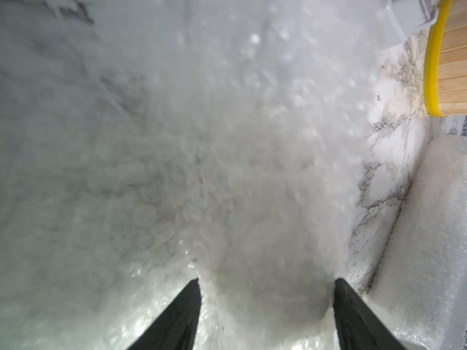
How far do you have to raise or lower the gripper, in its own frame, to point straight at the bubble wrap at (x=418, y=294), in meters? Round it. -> down by 0.14
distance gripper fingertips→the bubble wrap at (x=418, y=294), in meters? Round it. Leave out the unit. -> 0.25
